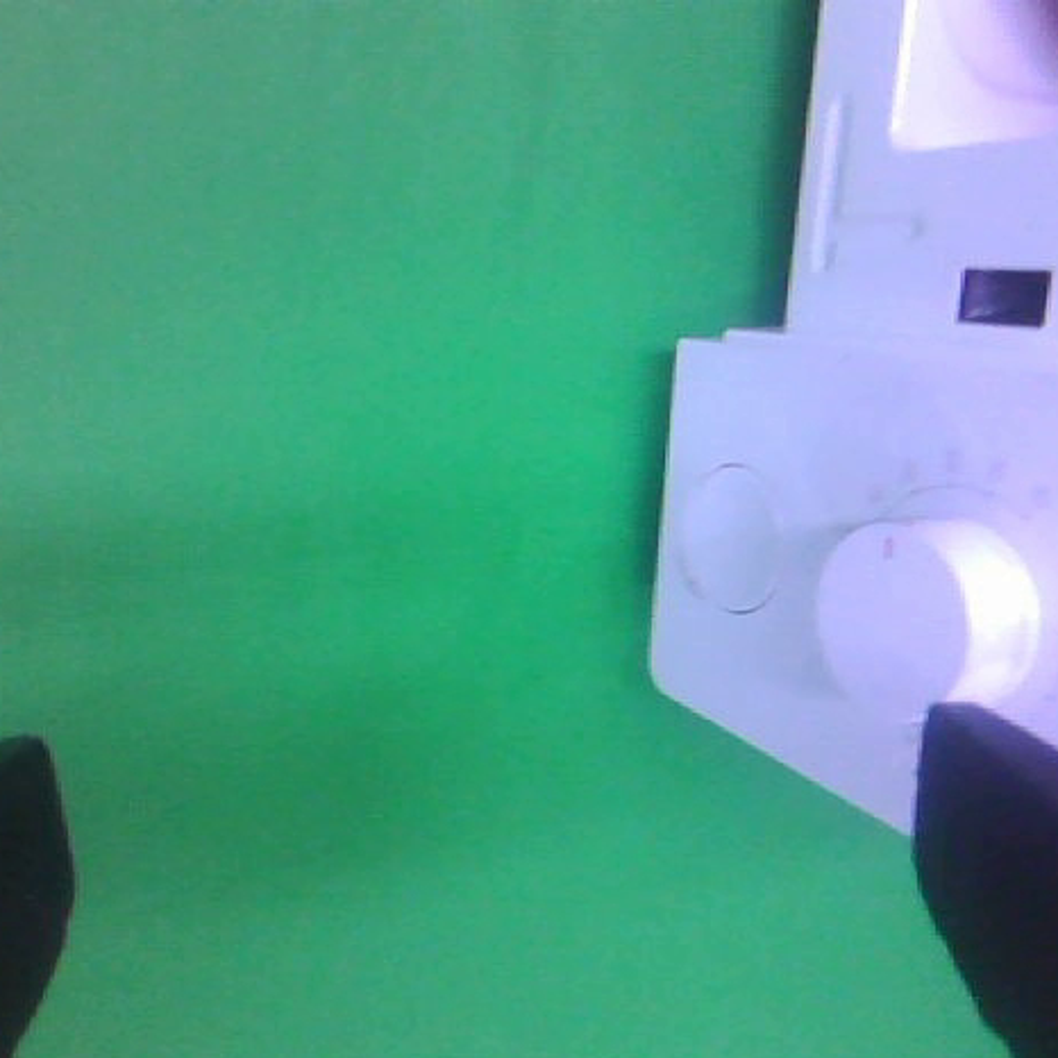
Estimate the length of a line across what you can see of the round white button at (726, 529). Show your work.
Real size ≈ 3.2 cm
Opposite edges: (715, 473), (743, 613)
Size in the image = √((743 - 715)² + (613 - 473)²) = 143 px
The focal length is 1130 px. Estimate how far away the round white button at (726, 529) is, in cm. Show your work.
Distance = focal length × real size / size in the image = 1130 × 3.2 / 143 = 25.3 cm
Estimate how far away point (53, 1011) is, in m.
0.256
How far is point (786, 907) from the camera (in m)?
0.361
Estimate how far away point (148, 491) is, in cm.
23.6
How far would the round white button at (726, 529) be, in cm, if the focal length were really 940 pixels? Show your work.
Distance = focal length × real size / size in the image = 940 × 3.2 / 143 = 21.0 cm
